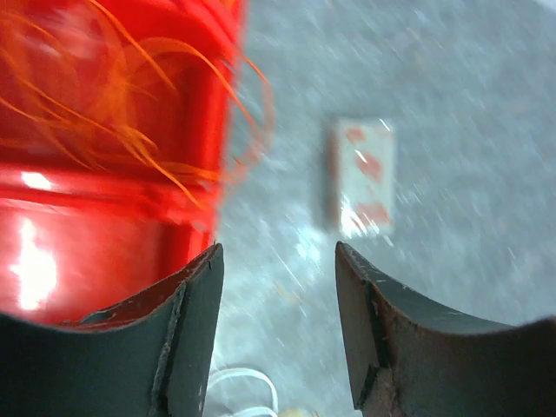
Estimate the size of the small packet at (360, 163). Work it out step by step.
Real span ~ 11.4 cm
Opposite edges: (360, 120), (360, 236)
Span in the image = 236 - 120 = 116 px
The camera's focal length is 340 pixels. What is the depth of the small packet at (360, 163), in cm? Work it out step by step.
Depth = focal length * real span / span in the image = 340 * 11.4 / 116 = 33.4 cm
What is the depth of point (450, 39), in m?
0.42
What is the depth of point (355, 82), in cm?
35.4
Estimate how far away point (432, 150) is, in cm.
41.7
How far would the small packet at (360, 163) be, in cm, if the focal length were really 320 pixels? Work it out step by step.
Depth = focal length * real span / span in the image = 320 * 11.4 / 116 = 31.4 cm
